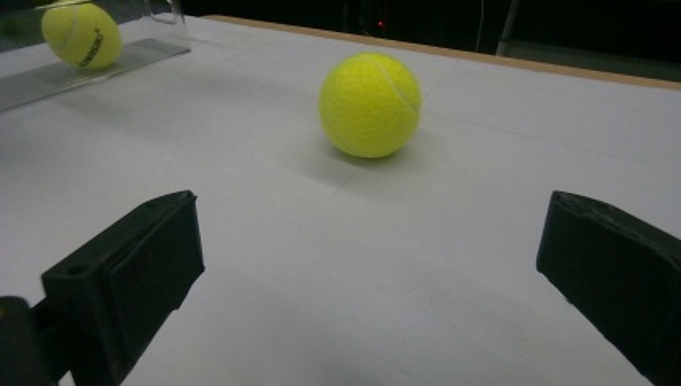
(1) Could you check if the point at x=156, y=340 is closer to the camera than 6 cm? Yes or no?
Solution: no
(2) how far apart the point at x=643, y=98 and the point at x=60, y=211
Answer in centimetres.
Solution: 45.9 cm
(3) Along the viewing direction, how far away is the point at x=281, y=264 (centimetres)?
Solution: 17.1 cm
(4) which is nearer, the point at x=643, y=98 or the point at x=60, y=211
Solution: the point at x=60, y=211
